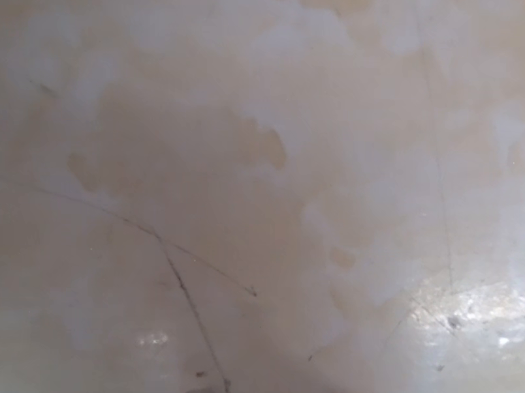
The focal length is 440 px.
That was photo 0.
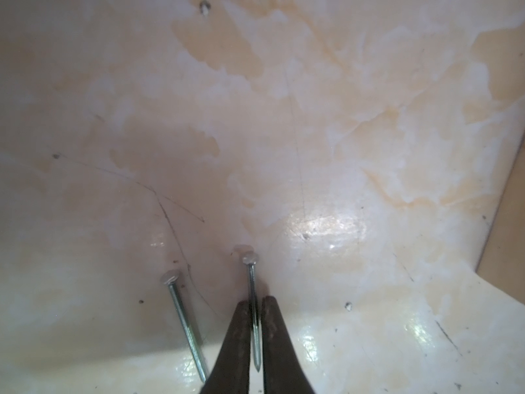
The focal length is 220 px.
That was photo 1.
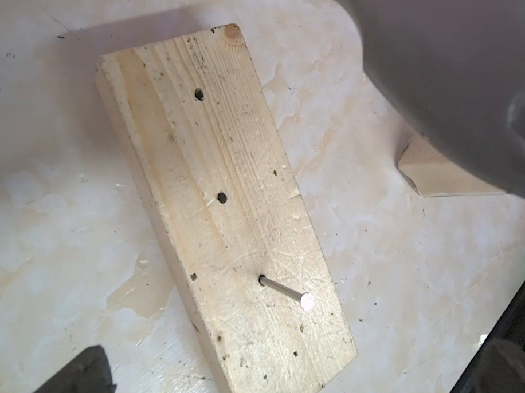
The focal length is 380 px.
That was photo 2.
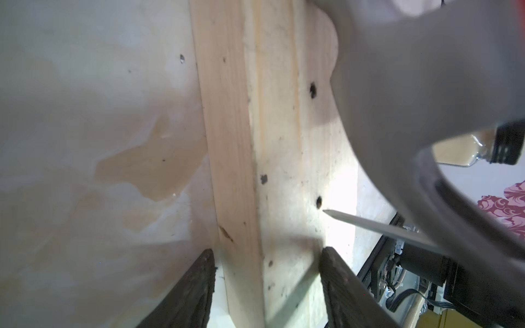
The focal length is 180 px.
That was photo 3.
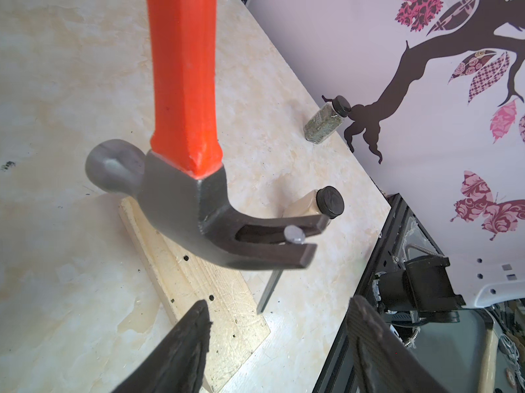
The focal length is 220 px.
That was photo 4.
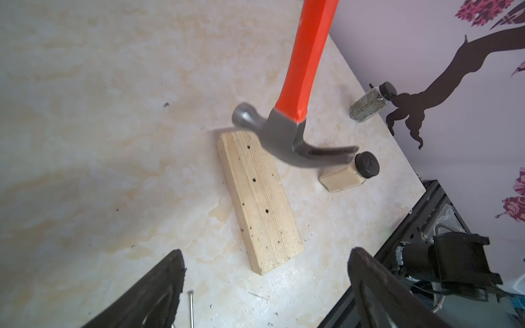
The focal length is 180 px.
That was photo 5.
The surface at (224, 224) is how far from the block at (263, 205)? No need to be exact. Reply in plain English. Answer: Roughly 7 centimeters.
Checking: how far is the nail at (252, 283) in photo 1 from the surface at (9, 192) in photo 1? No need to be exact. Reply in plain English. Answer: ~9 centimeters
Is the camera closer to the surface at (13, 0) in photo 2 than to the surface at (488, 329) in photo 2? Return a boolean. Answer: True
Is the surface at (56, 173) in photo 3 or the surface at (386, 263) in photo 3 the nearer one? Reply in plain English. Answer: The surface at (56, 173) in photo 3 is closest.
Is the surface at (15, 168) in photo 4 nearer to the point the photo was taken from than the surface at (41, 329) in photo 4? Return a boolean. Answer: False
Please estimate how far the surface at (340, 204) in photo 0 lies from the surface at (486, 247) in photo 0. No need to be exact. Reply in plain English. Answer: They're about 3 centimeters apart.
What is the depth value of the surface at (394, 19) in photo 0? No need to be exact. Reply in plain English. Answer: 8 centimeters from the camera.
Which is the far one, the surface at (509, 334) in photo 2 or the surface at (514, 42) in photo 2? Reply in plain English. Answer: The surface at (509, 334) in photo 2 is the more distant one.
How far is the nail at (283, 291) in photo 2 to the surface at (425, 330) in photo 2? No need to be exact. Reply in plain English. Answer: approx 18 centimeters
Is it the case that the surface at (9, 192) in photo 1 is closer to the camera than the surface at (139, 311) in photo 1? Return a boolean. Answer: True
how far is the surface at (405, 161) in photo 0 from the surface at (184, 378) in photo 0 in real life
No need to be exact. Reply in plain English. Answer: About 6 centimeters apart.
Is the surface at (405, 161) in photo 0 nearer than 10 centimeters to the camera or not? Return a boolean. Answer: True
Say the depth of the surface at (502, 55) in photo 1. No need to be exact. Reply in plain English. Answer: The depth is 8 centimeters.
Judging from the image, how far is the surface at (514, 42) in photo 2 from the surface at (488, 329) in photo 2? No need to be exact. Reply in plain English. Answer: Somewhere around 37 centimeters.
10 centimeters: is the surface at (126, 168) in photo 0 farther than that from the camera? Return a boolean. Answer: False
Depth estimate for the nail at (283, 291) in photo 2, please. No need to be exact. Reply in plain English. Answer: I'd estimate 21 centimeters.
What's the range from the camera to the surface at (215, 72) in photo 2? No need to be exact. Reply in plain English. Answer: The camera is 21 centimeters from the surface at (215, 72) in photo 2.
